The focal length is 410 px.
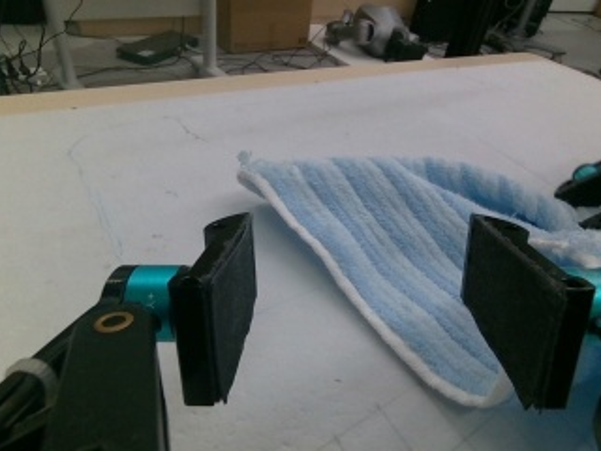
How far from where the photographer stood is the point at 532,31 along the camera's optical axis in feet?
10.075

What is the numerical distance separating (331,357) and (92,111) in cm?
23.6

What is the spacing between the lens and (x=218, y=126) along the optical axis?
0.947 feet

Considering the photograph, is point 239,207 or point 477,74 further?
point 477,74

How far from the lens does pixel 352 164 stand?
22.4cm

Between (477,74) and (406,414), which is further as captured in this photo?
(477,74)

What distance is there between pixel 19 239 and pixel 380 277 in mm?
163

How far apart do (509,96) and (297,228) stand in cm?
34.2

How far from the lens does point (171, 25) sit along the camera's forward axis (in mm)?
2125

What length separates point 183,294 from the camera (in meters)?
0.072

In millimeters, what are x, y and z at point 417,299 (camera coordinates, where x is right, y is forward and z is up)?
(52, 179, -33)

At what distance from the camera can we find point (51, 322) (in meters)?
0.156

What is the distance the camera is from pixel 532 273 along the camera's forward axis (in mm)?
74

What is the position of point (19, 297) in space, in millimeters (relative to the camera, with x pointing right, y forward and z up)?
(-108, 163, -28)

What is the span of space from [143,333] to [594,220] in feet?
0.784

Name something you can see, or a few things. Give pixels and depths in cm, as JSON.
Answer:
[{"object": "towel", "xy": [393, 233], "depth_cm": 20.5}]

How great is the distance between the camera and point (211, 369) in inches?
2.92

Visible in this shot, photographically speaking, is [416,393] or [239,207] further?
[239,207]
